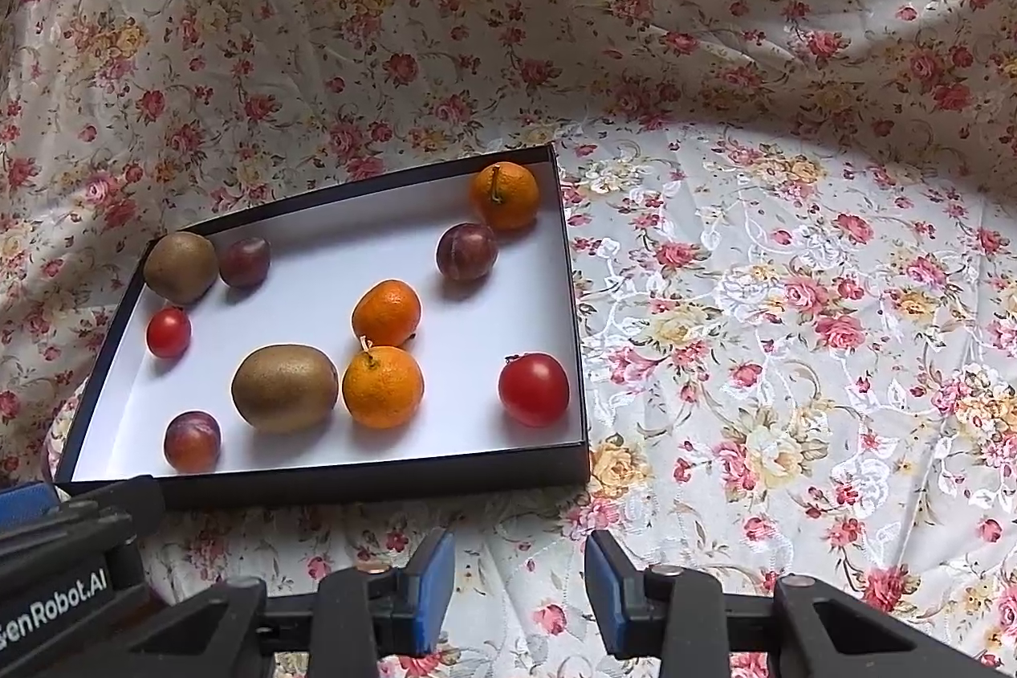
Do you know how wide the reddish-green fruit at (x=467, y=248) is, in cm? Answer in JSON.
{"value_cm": 4}
